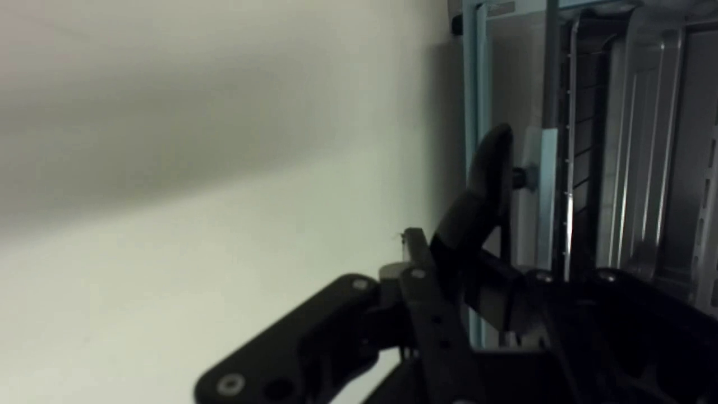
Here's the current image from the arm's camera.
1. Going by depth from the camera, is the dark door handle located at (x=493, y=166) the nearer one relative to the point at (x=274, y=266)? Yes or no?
yes
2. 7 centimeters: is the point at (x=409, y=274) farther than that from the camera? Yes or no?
yes
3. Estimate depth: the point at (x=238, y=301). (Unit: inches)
around 8.4 inches
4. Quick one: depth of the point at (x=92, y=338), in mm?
around 169 millimeters
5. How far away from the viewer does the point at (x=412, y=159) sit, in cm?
around 29.3 centimeters
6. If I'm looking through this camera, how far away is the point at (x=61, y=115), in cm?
around 15.2 centimeters
